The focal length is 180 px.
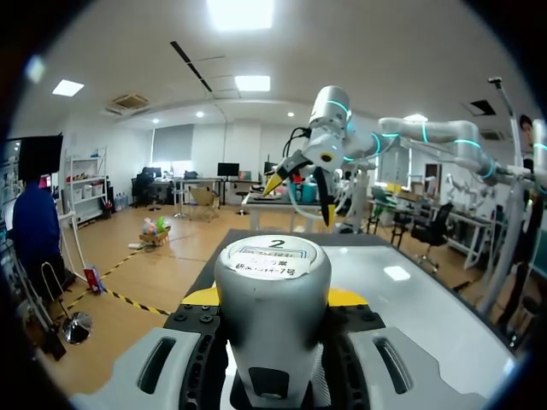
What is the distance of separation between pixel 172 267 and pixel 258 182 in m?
3.593

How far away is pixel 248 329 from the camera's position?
6.3cm

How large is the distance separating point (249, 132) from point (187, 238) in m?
3.559

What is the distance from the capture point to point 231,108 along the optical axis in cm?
365.2

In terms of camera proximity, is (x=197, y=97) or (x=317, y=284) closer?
(x=317, y=284)

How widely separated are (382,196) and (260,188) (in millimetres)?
1705

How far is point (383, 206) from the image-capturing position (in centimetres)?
207.6

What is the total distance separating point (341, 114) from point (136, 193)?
5628 millimetres

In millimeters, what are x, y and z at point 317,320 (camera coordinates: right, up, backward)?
(18, -49, -69)

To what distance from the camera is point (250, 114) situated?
4128mm

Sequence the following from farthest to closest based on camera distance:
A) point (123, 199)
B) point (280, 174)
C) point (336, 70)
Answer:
point (123, 199) > point (336, 70) > point (280, 174)

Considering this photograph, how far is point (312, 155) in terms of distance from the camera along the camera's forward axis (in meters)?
0.361

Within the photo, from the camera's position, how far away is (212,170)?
4885mm

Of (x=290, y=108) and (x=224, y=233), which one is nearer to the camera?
(x=224, y=233)

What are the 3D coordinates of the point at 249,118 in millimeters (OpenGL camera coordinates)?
(-778, 2586, -4505)

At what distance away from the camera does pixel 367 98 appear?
2726 millimetres

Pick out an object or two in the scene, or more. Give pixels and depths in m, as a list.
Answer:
- probe (273, 294): 0.060 m

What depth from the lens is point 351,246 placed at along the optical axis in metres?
0.620
